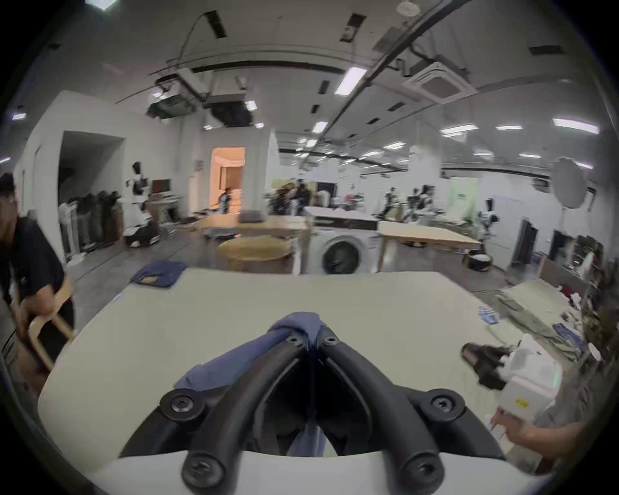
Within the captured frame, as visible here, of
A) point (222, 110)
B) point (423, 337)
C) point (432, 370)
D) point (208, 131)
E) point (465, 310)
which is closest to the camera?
point (432, 370)

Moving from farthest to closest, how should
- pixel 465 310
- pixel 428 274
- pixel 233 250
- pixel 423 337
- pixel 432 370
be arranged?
pixel 233 250
pixel 428 274
pixel 465 310
pixel 423 337
pixel 432 370

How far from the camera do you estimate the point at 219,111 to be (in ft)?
12.260

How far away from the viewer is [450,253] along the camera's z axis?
3.889 meters

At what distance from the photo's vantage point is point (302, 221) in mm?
1685

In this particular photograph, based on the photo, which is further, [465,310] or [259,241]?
[259,241]

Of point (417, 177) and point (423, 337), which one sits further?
point (417, 177)

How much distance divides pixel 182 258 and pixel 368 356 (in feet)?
9.330

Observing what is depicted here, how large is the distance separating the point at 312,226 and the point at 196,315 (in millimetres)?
1038

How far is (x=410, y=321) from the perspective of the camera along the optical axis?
0.672m

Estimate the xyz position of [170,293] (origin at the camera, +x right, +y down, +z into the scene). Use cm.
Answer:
(-62.6, 20.6, 65.6)

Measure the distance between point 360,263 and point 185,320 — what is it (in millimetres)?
1399

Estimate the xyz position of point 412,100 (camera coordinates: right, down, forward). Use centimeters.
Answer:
(397.9, -570.1, 481.8)

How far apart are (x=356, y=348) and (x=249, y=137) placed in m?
6.543

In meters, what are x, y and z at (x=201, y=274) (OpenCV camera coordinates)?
(-0.590, 0.146, 0.884)

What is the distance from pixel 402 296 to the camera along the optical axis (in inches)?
34.13

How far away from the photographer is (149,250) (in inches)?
95.58

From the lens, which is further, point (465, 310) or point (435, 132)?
point (435, 132)

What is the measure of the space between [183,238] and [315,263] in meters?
3.156

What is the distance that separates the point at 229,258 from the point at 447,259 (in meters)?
4.343

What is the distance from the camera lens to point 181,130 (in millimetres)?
4026

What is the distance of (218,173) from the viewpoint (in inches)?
230.16

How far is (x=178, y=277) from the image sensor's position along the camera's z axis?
0.787 meters
